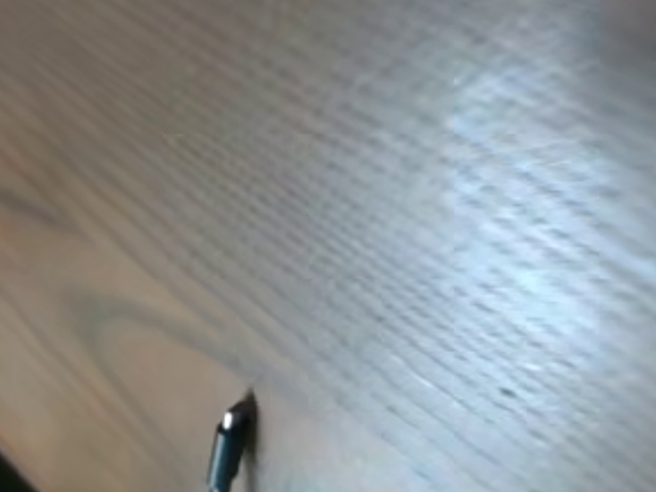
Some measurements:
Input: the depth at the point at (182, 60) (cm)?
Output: 18.1 cm
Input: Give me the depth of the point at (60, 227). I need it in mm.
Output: 250 mm
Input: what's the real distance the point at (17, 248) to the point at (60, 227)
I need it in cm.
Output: 3.8 cm
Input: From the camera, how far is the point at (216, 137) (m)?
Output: 0.186 m
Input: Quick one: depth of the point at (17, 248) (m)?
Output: 0.276 m
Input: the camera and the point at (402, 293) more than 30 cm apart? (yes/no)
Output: no
